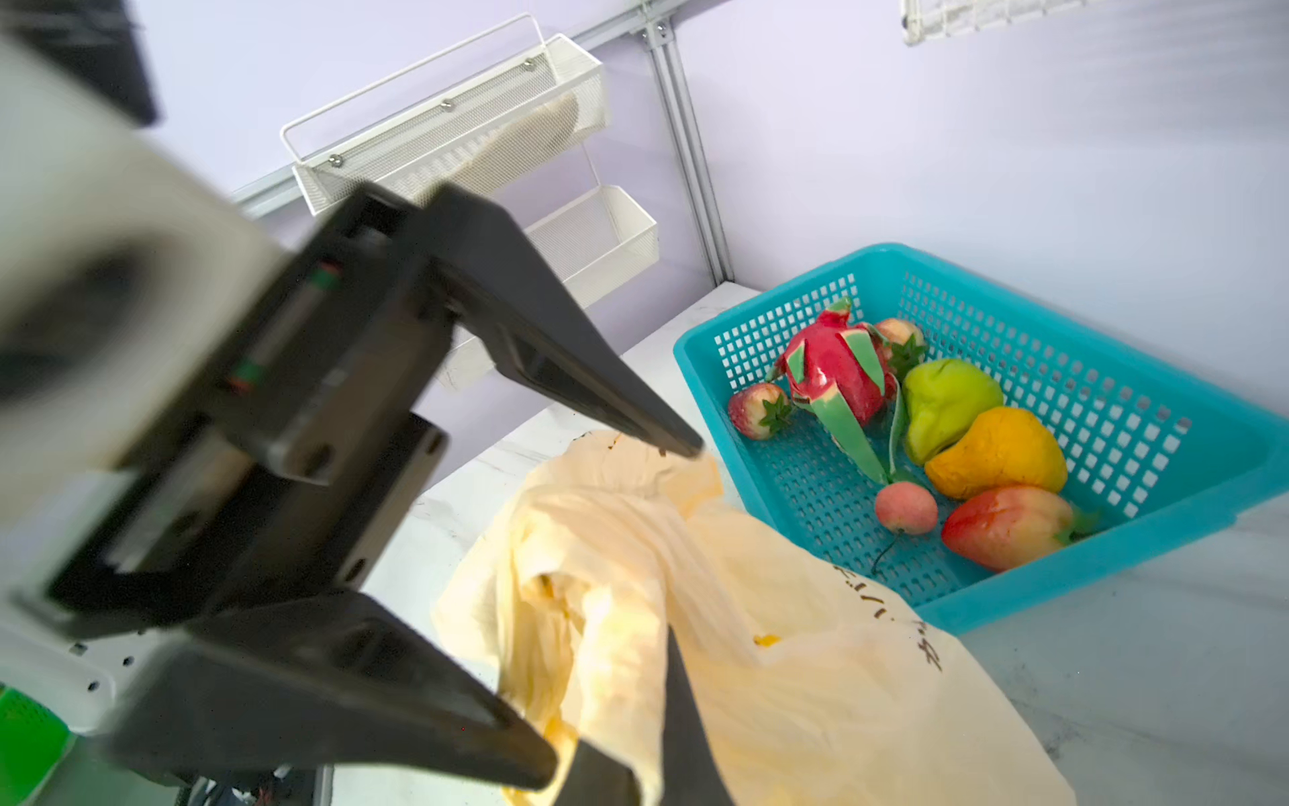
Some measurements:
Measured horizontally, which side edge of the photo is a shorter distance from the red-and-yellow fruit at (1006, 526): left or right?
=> Right
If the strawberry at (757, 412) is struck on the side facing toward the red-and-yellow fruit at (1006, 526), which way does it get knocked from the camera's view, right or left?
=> Left
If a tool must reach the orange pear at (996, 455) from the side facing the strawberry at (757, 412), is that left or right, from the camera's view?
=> Left
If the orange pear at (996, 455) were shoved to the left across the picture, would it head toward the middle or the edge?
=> The middle
